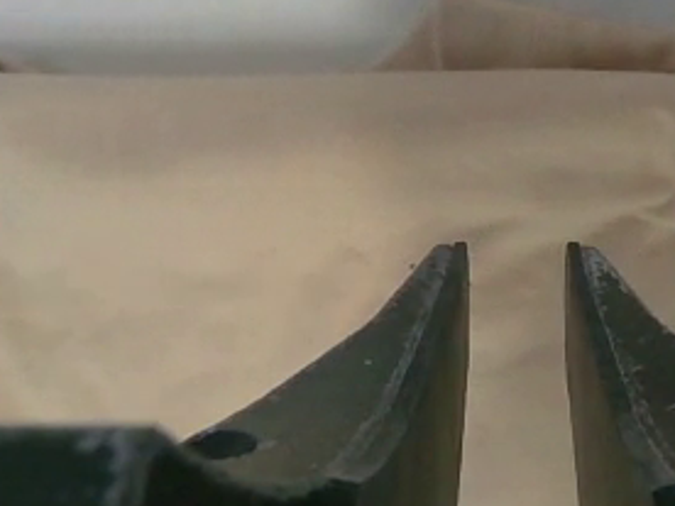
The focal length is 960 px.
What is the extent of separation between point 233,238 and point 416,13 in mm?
79

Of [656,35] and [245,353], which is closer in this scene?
[656,35]

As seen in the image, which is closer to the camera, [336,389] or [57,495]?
[57,495]

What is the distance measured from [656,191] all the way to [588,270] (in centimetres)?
7.3

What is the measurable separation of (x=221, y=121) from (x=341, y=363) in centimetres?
15.6

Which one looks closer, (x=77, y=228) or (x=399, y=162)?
(x=399, y=162)

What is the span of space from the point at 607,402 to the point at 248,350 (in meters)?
0.197

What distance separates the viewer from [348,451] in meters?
0.075

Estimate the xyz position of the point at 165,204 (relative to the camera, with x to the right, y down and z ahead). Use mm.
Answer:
(-45, -14, 267)

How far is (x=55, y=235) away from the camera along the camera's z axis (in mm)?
294

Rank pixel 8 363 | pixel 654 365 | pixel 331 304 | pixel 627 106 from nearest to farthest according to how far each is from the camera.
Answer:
pixel 654 365 < pixel 627 106 < pixel 331 304 < pixel 8 363

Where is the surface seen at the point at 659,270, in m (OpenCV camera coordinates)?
(0.069, 0.004, 0.201)

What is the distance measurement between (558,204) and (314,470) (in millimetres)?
147

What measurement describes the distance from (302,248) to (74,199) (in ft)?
0.234

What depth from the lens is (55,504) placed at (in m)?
0.037

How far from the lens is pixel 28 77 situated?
0.925 ft

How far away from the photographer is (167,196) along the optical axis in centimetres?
26.5

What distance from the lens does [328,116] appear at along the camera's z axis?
0.229 m

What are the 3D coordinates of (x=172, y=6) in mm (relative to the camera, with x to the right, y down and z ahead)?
(-44, -66, 262)

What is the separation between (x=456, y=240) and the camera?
226 millimetres

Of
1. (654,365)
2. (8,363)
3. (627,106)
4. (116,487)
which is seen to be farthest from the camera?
(8,363)

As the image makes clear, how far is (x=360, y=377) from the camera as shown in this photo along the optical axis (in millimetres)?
95

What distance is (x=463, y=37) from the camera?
0.690 feet
